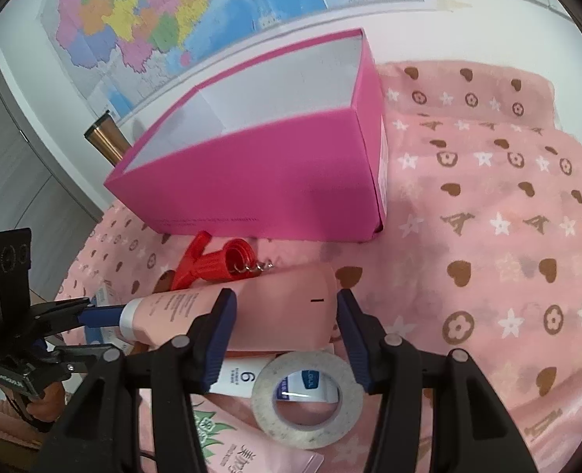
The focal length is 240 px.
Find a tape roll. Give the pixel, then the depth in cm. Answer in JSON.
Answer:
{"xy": [307, 400], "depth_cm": 11.3}

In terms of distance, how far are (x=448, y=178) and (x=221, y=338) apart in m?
0.20

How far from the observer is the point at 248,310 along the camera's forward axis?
0.12 metres

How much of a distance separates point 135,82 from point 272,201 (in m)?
0.55

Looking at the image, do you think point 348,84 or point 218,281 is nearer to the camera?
point 218,281

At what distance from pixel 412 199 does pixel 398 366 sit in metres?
0.14

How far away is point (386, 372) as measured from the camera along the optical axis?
0.07 m

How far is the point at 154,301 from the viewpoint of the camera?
0.15m

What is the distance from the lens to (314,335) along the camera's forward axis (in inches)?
4.40

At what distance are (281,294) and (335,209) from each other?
2.45 inches

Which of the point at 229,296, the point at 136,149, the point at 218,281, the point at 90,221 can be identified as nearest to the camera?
the point at 229,296

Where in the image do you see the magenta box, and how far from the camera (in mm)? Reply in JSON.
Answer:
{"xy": [262, 153], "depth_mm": 123}

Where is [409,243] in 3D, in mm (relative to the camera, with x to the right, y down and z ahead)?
(83, 5, 154)

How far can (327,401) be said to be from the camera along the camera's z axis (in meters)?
0.11

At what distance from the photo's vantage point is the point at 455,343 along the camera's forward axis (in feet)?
0.34

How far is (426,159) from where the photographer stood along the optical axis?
0.19 m

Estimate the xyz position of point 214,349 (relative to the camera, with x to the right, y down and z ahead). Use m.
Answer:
(-0.027, 0.041, 0.076)

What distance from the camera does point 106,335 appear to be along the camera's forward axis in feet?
0.58

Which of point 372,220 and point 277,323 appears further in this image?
point 372,220

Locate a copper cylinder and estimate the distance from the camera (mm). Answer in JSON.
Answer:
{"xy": [106, 139], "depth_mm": 402}
